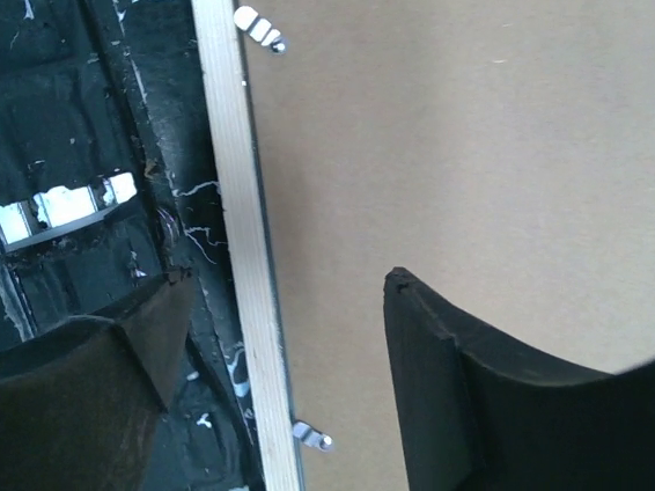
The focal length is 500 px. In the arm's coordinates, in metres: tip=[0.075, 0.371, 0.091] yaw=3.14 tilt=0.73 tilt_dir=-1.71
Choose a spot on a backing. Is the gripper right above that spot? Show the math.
Backing: pixel (513, 110)
Spot straight below the gripper: (270, 236)
Offset right in the picture ≈ 0.107 m
Offset up in the picture ≈ 0.052 m
Picture right, in the arm's axes = (cos(yaw), sin(yaw)) = (cos(3.14), sin(3.14)) = (-1.000, 0.002)
Picture up, in the arm's axes = (-sin(yaw), cos(yaw)) = (-0.002, -1.000)
Move = offset right · picture right + offset up · picture up = 0.107 · (-1.000, 0.002) + 0.052 · (-0.002, -1.000) = (-0.107, -0.052) m
New position = tip + move = (0.075, 0.371) + (-0.107, -0.052) = (-0.032, 0.319) m
Length of the move = √((-0.107)² + (-0.052)²) = 0.119 m
Lined up (within 0.02 m)? 0.119 ≥ 0.02, so no
